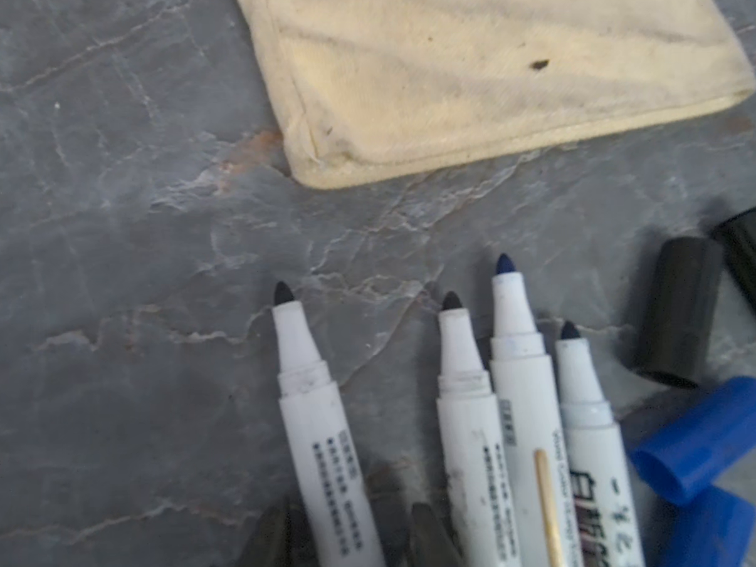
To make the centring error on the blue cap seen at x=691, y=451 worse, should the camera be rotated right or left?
Left.
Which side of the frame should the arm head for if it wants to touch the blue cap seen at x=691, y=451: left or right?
Right.
